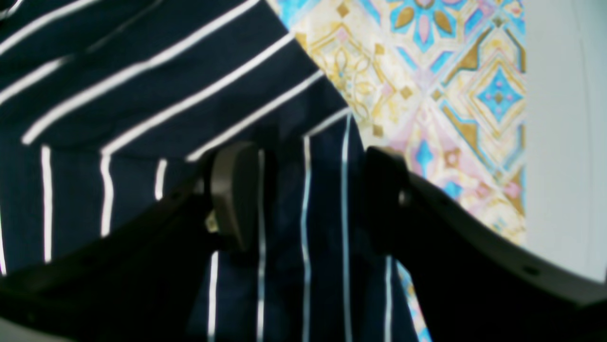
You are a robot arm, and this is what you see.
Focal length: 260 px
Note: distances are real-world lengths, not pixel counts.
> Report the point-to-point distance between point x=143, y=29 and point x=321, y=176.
About 4.9 inches.
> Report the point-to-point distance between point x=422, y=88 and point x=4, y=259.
About 10.0 inches.
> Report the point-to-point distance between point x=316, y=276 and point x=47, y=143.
About 6.3 inches.
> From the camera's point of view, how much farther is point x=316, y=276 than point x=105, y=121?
About 1.0 inches.
